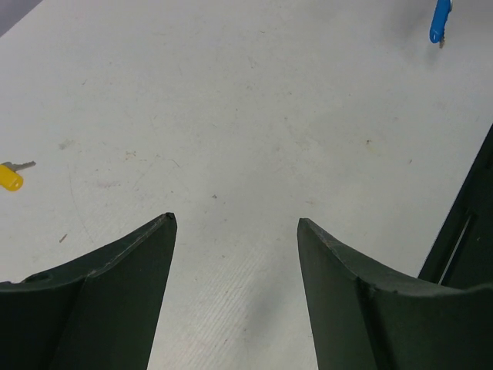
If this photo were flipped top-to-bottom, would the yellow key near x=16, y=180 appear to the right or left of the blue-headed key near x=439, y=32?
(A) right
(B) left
(B)
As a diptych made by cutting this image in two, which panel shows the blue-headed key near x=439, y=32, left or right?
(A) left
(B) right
(B)
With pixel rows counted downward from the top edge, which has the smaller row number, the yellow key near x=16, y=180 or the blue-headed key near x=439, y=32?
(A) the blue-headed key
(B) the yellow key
(A)
